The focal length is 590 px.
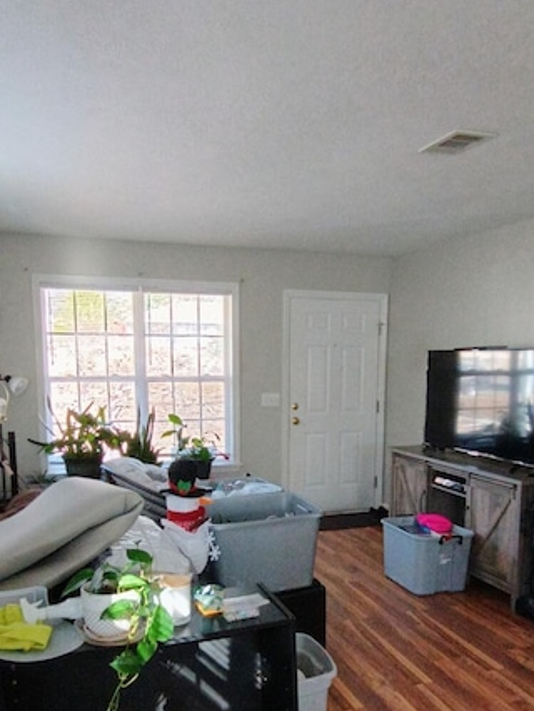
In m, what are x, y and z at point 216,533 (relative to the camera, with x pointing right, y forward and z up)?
(-0.20, 2.26, -0.72)

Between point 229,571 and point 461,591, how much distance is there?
2.09 meters

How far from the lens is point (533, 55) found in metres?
2.01

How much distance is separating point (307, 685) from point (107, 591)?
88 cm

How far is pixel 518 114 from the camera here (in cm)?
245

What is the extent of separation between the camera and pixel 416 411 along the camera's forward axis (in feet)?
17.2

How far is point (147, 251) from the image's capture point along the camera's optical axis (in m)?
5.10

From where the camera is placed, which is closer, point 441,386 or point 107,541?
point 107,541

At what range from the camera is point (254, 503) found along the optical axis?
2.61 m

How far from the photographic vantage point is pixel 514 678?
2.57m

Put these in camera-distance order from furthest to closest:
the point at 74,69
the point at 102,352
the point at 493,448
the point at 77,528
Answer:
the point at 102,352 → the point at 493,448 → the point at 74,69 → the point at 77,528

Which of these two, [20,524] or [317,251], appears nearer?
[20,524]

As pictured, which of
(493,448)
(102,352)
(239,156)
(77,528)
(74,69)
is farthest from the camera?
(102,352)

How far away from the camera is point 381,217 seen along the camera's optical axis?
4225 millimetres

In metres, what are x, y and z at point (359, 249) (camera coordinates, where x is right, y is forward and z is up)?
(0.82, 5.41, 0.87)

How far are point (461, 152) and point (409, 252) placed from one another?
2.62 meters

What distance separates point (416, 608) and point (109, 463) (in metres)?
2.06

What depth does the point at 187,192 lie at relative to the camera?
12.0ft

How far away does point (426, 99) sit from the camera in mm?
2344

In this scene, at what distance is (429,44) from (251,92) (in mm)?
660

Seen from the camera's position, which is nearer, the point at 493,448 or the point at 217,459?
the point at 493,448

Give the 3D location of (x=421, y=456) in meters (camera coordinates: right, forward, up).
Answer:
(1.15, 4.31, -0.78)

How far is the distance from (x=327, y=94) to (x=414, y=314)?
3.30m
